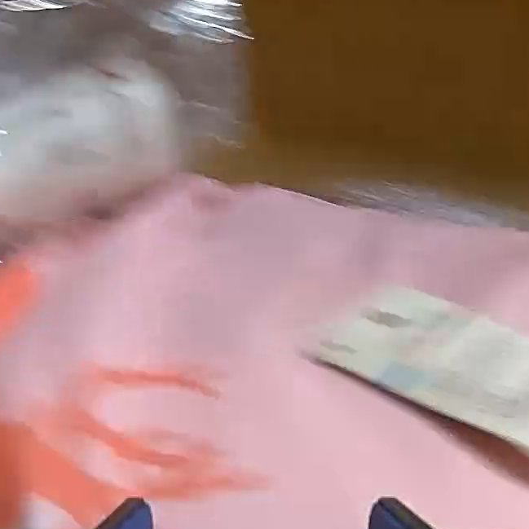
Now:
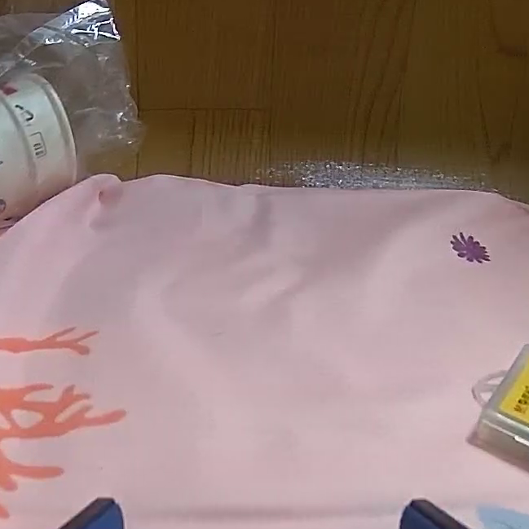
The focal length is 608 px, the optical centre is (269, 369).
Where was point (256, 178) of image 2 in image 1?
[355, 194]
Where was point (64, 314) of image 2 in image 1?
[178, 343]
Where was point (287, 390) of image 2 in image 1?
[423, 458]
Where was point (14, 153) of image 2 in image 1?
[115, 145]
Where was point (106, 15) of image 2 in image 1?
[231, 10]
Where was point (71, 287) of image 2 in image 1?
[181, 309]
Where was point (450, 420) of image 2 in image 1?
out of view
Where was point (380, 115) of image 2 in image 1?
[488, 145]
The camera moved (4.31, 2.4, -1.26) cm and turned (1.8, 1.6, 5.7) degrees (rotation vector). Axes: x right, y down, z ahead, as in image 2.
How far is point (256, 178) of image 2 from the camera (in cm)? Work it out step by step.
In image 1: (355, 194)
Lens distortion: too large to triangulate
Depth ~ 40.2 cm
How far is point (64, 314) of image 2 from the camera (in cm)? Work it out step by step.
In image 1: (178, 343)
Lens distortion: too large to triangulate
Depth ~ 24.1 cm
